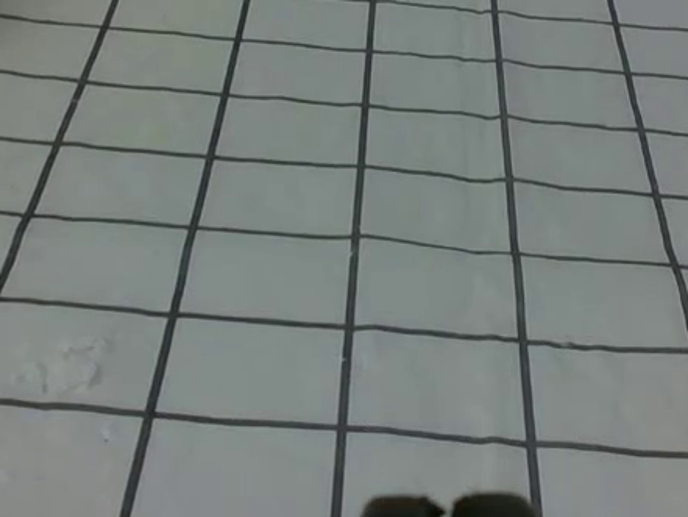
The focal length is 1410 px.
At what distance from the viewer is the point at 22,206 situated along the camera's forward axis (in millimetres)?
416

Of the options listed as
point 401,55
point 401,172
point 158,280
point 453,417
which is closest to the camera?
point 453,417

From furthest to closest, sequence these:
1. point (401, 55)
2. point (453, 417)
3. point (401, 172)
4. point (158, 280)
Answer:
point (401, 55) → point (401, 172) → point (158, 280) → point (453, 417)

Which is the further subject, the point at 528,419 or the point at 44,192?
the point at 44,192

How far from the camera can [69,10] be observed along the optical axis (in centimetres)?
51.7

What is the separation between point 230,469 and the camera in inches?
13.25

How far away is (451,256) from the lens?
41.0 centimetres

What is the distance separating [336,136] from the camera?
0.460m

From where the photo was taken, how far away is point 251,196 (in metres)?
0.428

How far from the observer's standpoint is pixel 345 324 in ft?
1.253

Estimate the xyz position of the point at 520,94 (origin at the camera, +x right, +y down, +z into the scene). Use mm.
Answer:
(61, -57, 489)

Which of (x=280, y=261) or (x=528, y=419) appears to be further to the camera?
(x=280, y=261)

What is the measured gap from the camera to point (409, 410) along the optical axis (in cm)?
35.7

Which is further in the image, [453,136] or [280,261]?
[453,136]

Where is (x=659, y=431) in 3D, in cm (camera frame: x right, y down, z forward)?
(8.0, 4.4, 35.6)

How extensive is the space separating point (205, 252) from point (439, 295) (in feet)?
0.223

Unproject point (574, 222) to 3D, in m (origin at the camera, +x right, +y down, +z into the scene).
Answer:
(0.070, -0.011, 0.428)

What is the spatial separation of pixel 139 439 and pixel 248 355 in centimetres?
4.1

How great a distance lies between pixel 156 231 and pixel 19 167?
0.053m

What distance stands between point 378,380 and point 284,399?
25mm

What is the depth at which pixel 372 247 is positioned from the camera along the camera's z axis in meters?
0.411

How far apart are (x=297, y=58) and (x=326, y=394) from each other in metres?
0.176

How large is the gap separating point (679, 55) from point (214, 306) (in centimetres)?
22.8
